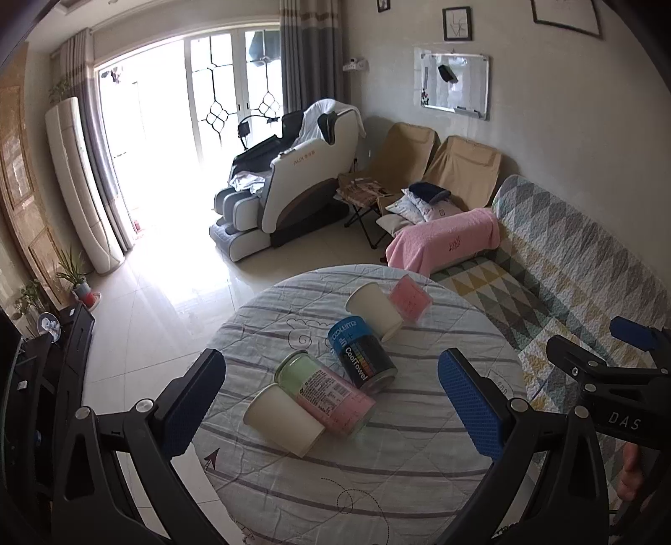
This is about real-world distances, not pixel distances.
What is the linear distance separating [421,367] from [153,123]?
308.0 centimetres

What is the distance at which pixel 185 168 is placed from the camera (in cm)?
236.3

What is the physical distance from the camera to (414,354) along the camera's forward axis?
40.9 cm

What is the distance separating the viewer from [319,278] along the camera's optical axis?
56.3 centimetres

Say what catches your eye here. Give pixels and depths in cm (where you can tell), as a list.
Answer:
- quilted sofa (565,268)
- massage chair (289,185): 169.6 cm
- white paper cup (283,420): 27.4 cm
- round table (419,482): 24.1 cm
- pink cup (409,299): 44.3 cm
- pink towel (444,241): 100.3 cm

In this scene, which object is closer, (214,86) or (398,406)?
(398,406)

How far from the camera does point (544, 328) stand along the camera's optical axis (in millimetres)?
816

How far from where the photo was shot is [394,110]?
6.088 feet

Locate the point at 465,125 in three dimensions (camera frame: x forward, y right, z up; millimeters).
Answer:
(1314, 890, 981)

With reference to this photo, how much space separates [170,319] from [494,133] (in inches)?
91.46

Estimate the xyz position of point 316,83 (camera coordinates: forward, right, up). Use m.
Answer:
(2.094, -0.132, 1.948)

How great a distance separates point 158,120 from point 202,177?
87.3cm

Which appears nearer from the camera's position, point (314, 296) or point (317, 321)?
point (317, 321)

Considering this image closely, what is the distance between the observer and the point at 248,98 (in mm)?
2146

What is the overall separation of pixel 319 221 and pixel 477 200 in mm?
1277

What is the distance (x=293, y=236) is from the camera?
203.0 cm

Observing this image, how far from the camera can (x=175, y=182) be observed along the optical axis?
7.929ft

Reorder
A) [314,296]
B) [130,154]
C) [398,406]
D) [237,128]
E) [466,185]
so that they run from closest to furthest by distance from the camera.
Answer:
[398,406] < [314,296] < [466,185] < [237,128] < [130,154]
